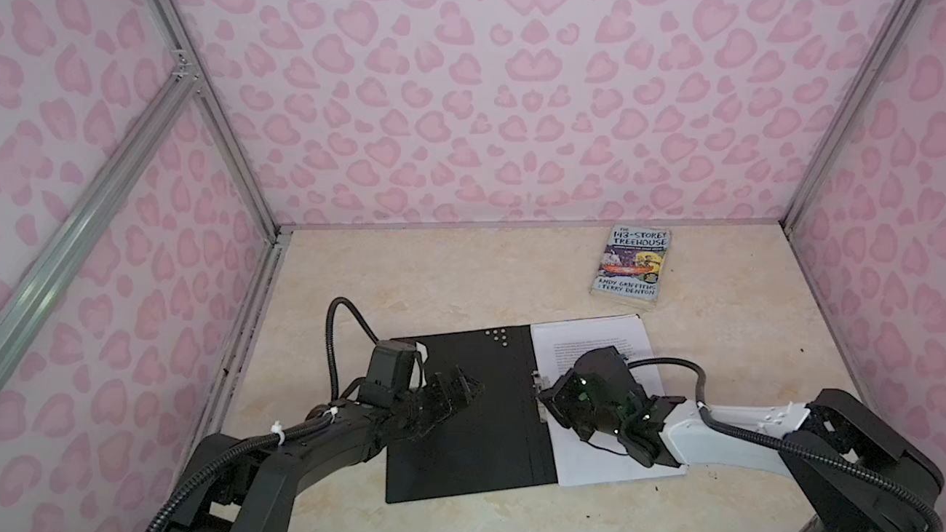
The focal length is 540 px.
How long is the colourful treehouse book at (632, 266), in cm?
20.6
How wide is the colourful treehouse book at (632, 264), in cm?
13.9
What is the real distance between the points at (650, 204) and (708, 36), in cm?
39.3
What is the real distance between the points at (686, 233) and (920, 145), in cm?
44.3
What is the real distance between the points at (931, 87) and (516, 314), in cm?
78.9
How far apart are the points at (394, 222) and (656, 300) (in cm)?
61.4
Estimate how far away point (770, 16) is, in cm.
91.9
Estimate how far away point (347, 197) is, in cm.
121.1
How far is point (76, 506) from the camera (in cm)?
72.3
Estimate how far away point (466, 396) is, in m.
0.828
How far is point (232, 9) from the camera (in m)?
0.898
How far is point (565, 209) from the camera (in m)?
1.236
